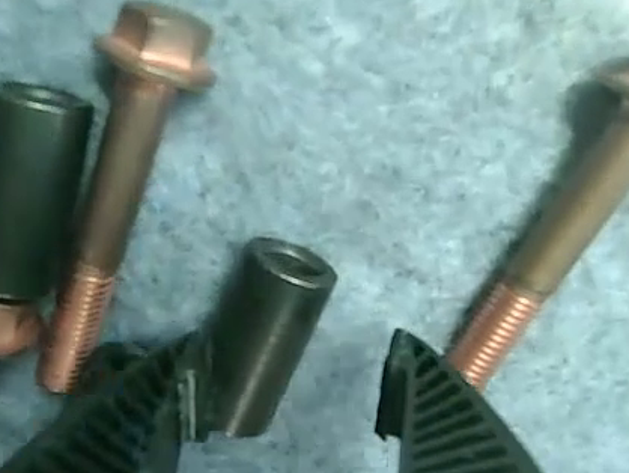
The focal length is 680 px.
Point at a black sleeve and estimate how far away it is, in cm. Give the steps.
Pixel: (273, 336)
Edges: (211, 430), (298, 245)
Size in the image = √((298 − 211)² + (430 − 245)²) = 204 px
Real size ≈ 3.8 cm
Distance = focal length × real size / size in the image = 680 × 3.8 / 204 = 12.7 cm
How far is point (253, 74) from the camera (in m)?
0.120
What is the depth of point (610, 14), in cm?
11.8
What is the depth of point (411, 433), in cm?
9.8
